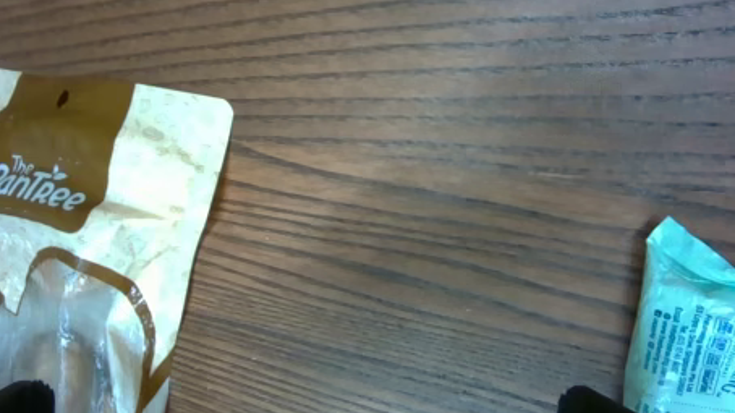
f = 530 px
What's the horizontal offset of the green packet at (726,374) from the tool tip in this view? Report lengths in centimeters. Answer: right: 10.5
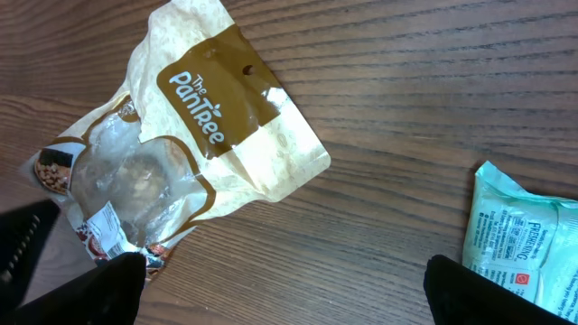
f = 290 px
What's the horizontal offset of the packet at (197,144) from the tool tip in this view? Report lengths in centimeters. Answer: left: 6.0
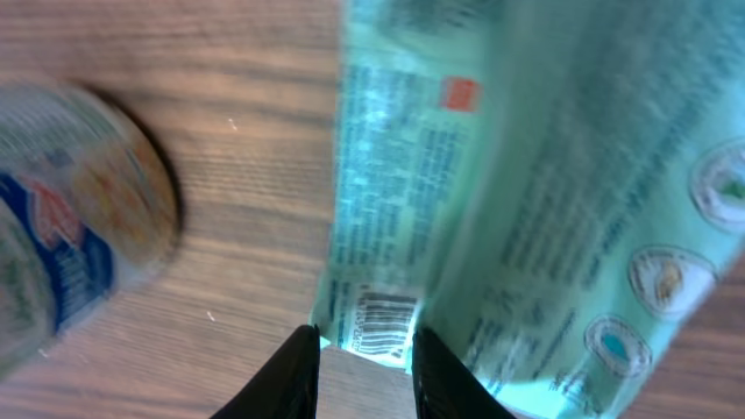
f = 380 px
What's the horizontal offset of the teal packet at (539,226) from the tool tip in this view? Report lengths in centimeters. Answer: right: 4.1
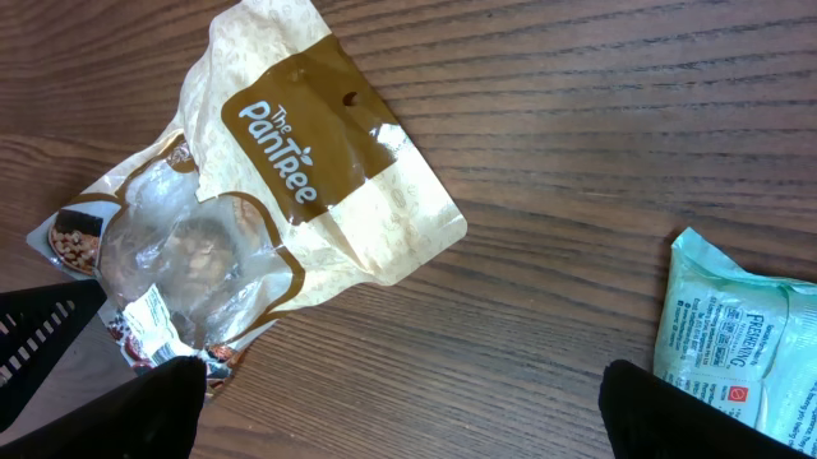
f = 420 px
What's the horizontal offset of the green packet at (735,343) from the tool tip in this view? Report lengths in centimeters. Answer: right: 10.5
